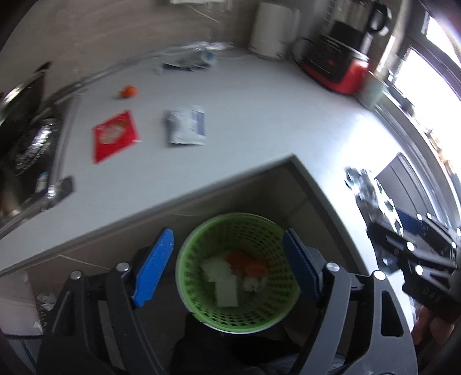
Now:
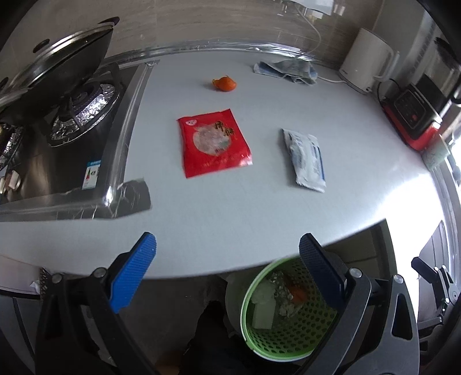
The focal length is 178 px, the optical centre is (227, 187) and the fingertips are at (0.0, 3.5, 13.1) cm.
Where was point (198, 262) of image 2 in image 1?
[99, 218]
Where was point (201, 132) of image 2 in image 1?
[105, 131]
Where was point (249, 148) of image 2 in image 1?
[136, 130]
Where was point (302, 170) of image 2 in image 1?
[177, 133]
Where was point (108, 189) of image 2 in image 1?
[49, 188]
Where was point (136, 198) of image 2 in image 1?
[66, 187]
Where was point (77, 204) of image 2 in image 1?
[34, 205]
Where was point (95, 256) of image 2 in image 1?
[43, 236]
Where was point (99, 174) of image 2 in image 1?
[47, 180]
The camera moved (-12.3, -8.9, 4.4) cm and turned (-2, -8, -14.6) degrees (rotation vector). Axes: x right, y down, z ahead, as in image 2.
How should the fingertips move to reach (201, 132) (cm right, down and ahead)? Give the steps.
Same point in image 1: (105, 131)
Lens distortion: too large to triangulate
Depth by eye ≈ 25.8 cm
Right of the camera ≈ -3.8 cm
Down from the camera ≈ -8.3 cm
Offset = (right, down, depth) - fingertips = (-3.8, -8.3, 25.8) - (0.0, 3.5, 13.1) = (-3.8, -11.8, 12.7) cm
Between the fingers? no
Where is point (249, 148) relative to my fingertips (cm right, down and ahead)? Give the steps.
Same point in image 1: (136, 130)
Lens distortion: too large to triangulate
Depth by eye ≈ 24.7 cm
Right of the camera ≈ 3.1 cm
Down from the camera ≈ -5.6 cm
Offset = (right, down, depth) - fingertips = (3.1, -5.6, 24.7) - (0.0, 3.5, 13.1) = (3.1, -9.1, 11.6) cm
Between the fingers? no
